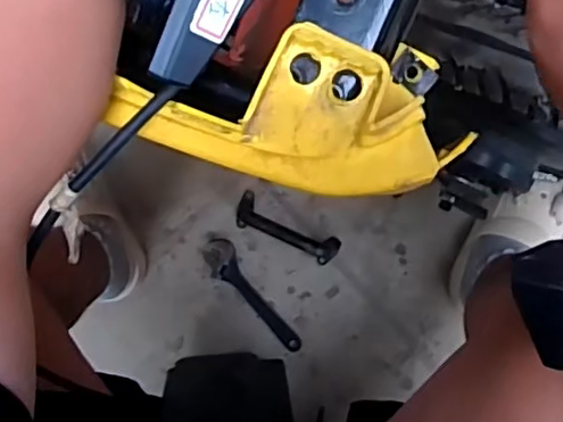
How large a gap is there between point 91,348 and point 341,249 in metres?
0.376

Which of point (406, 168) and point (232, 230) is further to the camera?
point (232, 230)

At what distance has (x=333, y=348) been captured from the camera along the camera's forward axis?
3.005 feet

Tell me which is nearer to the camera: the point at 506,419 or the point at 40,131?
the point at 40,131

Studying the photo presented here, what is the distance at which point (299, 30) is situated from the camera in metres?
0.227

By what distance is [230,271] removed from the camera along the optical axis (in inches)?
35.54

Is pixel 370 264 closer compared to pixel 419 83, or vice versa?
pixel 419 83

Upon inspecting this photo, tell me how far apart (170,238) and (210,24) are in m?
0.715

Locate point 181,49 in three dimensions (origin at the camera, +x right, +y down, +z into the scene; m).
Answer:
(-0.033, -0.054, 0.219)

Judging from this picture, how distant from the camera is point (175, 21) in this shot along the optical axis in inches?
8.40

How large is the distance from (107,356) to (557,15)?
0.818 m

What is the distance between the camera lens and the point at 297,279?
91.1cm

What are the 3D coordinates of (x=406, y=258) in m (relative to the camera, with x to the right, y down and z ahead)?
(0.174, 0.066, 0.904)

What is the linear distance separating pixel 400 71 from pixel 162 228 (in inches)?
28.10

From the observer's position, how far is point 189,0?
0.212 m

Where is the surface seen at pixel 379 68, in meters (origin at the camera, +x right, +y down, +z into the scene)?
(0.034, -0.049, 0.229)

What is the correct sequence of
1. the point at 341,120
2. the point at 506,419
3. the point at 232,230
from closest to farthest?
the point at 341,120
the point at 506,419
the point at 232,230

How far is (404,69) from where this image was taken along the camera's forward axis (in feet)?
0.781

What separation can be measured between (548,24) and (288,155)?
97mm

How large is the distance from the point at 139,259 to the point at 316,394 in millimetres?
314

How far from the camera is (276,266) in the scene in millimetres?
910

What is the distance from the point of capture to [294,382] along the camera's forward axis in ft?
3.000

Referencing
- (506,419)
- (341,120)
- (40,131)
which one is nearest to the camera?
(40,131)
